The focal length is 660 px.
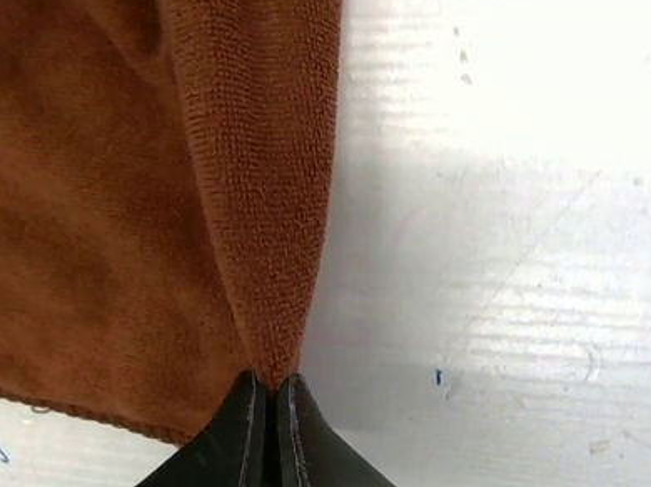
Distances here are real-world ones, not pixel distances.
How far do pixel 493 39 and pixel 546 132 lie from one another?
24mm

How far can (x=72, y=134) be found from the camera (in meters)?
0.162

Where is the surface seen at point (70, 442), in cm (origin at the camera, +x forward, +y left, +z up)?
(18.2, 7.4, -5.8)

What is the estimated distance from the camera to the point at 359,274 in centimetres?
16.6

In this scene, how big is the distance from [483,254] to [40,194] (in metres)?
0.112

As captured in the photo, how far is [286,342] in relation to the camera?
0.450 feet

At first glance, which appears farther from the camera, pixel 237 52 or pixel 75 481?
pixel 75 481

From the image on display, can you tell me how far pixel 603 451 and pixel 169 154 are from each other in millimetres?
131

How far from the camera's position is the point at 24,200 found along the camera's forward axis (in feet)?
0.546

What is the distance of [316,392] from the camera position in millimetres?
171

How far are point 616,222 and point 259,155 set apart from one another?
84 mm

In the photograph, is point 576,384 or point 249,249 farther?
point 576,384

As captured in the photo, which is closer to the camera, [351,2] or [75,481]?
[351,2]

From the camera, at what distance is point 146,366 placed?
169 millimetres

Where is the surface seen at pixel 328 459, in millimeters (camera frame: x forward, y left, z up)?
(92, 0, -31)

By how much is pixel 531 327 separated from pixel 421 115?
5.8cm

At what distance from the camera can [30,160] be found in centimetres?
16.4

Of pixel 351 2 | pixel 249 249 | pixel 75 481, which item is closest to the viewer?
pixel 249 249

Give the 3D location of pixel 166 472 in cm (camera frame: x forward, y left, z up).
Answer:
(8.5, 2.2, -3.1)

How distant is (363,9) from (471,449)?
11.2 centimetres

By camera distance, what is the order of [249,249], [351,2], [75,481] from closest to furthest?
[249,249] → [351,2] → [75,481]

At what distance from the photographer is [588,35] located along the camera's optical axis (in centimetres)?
15.3

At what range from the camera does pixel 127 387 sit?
0.562ft
